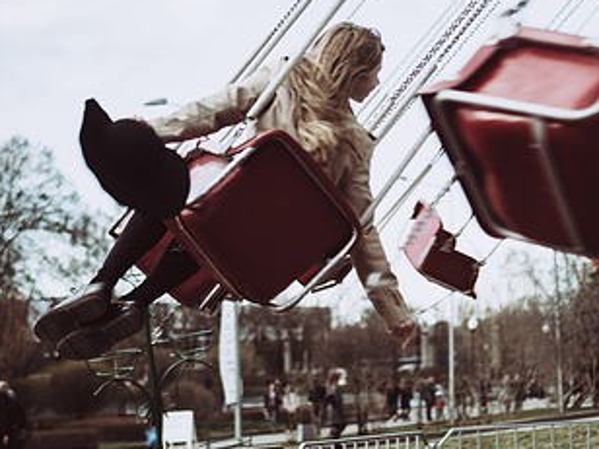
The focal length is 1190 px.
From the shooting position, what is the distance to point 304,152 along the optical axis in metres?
3.62

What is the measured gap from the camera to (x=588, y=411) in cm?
2668

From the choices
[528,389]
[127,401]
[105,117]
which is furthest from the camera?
[127,401]

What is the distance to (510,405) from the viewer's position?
34.0m

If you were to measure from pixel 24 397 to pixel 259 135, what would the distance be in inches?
1493

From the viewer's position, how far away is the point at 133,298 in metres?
4.11

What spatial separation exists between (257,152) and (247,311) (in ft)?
153

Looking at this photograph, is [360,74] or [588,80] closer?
[588,80]

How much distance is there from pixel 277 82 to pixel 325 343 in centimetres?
5812

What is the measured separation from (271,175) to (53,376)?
39004 mm

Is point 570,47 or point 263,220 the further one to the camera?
point 263,220

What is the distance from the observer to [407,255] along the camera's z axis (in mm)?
6151

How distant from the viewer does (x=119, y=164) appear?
3.44 meters

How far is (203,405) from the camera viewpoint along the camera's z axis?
4180 centimetres

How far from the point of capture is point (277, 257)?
3.76 meters

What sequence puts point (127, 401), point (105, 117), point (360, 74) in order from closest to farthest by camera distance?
point (105, 117) < point (360, 74) < point (127, 401)

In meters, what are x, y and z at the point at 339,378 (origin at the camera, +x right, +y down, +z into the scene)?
(0.94, 3.60, 27.99)

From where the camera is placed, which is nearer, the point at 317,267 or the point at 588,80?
the point at 588,80

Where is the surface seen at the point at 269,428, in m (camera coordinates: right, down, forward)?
(-0.97, 6.73, 39.64)

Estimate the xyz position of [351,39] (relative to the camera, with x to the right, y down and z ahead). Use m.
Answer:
(0.18, -0.64, 4.12)

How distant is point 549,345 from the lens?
110 ft

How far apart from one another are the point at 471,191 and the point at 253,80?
1.13 meters

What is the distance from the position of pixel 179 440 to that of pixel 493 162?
1510cm
